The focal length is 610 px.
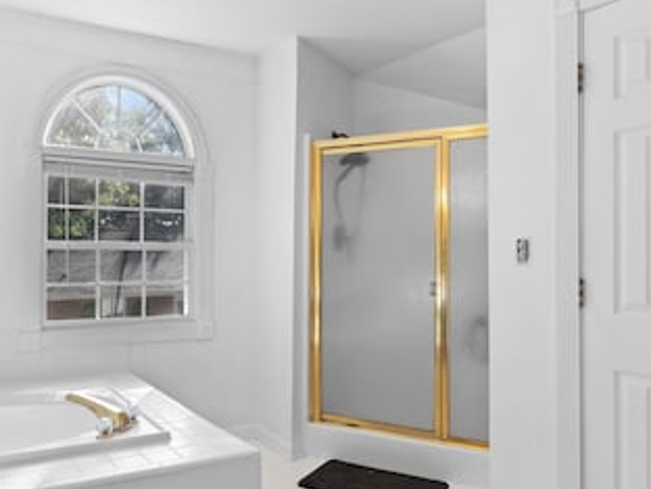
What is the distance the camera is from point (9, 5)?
3.09 meters

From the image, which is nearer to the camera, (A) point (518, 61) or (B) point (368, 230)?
(A) point (518, 61)

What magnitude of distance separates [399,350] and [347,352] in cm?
31

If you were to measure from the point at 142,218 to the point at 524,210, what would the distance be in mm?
2269

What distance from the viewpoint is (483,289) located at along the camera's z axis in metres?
3.37

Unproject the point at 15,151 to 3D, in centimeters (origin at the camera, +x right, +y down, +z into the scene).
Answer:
(-171, -51, 323)

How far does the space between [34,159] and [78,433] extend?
5.02ft

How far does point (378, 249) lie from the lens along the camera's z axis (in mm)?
3684

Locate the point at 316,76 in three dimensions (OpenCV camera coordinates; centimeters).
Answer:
(-8, -105, 391)

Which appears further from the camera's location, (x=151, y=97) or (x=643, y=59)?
(x=151, y=97)

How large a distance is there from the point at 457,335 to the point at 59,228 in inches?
92.0

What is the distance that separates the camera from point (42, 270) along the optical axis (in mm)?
3298

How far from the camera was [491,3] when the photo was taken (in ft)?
8.60

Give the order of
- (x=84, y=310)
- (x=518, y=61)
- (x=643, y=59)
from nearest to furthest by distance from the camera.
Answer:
(x=643, y=59), (x=518, y=61), (x=84, y=310)

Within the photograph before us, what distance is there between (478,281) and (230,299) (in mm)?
1554

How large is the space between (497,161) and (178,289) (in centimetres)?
217

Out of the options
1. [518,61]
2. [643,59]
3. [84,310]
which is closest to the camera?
[643,59]

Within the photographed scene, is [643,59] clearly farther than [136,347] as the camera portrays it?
No

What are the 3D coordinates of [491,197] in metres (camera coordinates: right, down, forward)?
(0.67, -0.19, 2.60)

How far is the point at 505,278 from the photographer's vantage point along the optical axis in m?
2.54

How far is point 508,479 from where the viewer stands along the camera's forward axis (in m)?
2.49

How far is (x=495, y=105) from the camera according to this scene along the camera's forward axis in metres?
2.60

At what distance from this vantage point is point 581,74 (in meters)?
2.26
